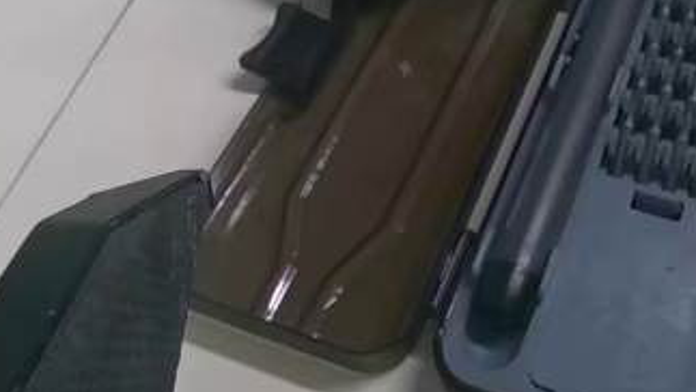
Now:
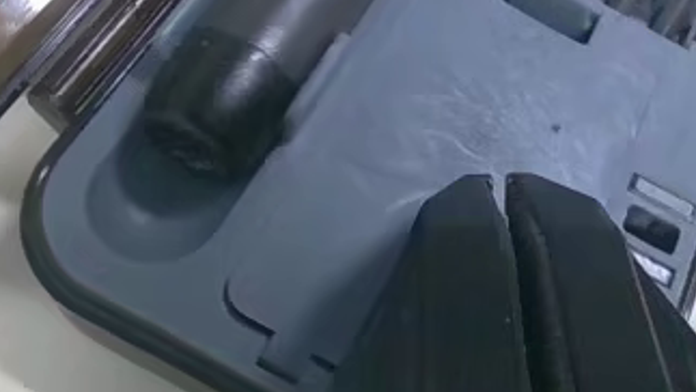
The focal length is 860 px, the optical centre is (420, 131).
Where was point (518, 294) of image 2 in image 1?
on the gripper
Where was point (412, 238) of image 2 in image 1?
on the gripper
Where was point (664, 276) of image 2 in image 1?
on the gripper
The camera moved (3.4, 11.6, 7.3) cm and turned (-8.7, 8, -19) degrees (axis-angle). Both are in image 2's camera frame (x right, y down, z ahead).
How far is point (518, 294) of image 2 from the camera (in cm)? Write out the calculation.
In image 1: it moves with the camera, so can't triangulate
Depth by eye ≈ 7.0 cm
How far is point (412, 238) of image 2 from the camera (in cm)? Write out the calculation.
In image 1: it moves with the camera, so can't triangulate
Depth by eye ≈ 8.2 cm
